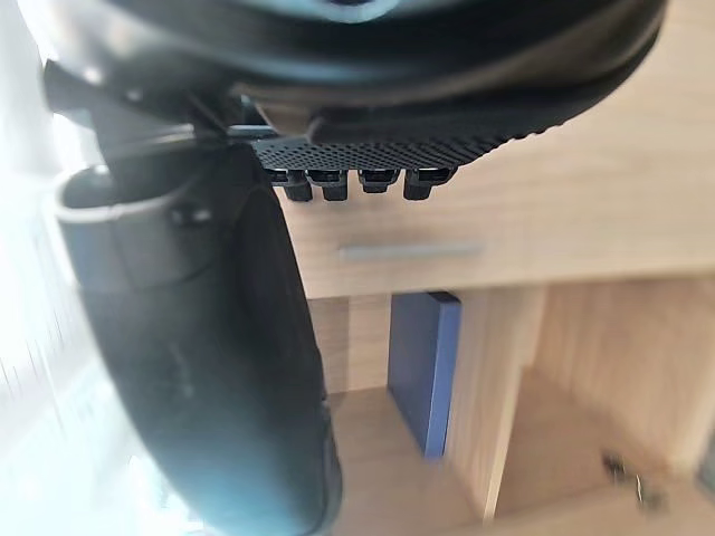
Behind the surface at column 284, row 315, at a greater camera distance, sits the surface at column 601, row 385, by 62.6 centimeters.
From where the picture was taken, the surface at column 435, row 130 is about 6.1 centimeters away.
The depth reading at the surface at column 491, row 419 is 46.2 centimeters.
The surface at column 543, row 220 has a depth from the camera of 34.5 centimeters.
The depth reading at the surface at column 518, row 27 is 4.4 centimeters.
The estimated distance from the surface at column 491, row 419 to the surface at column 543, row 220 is 28.1 centimeters.
